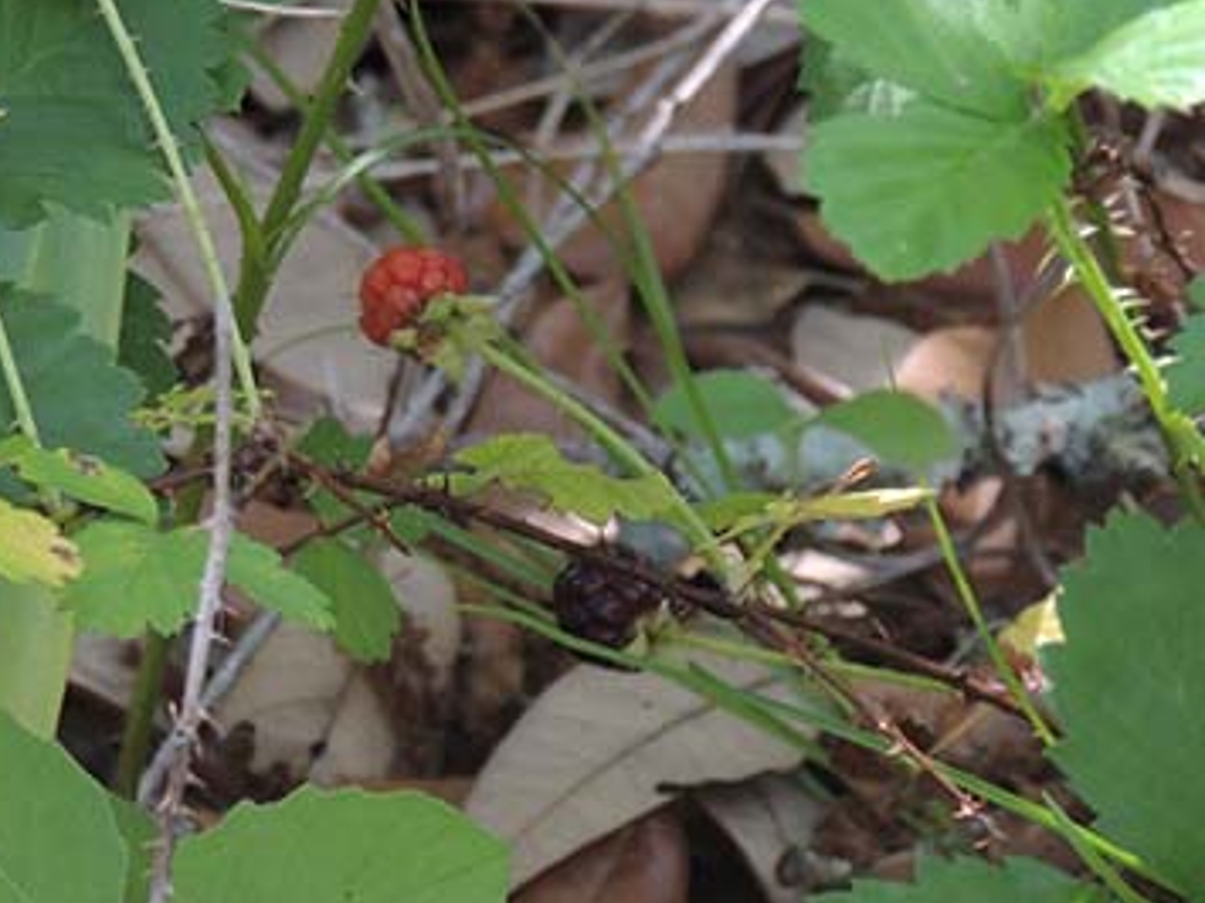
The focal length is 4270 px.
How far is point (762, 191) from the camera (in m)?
0.760
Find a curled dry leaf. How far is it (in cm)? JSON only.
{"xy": [616, 755], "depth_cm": 63.0}
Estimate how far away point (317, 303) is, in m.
0.711
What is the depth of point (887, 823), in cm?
61.7
